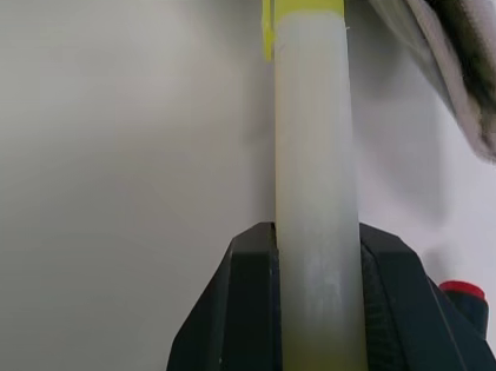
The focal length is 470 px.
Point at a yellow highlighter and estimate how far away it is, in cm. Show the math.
Pixel: (311, 150)
Opposite edges: (275, 183), (355, 178)
Apparent size = sqrt((355 - 275)^2 + (183 - 178)^2) = 80 px
Physical size ≈ 1.5 cm
Depth = focal length * physical size / apparent size = 470 * 1.5 / 80 = 8.8 cm
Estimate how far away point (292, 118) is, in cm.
8.8
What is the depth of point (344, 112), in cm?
9.0
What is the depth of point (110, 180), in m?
0.119
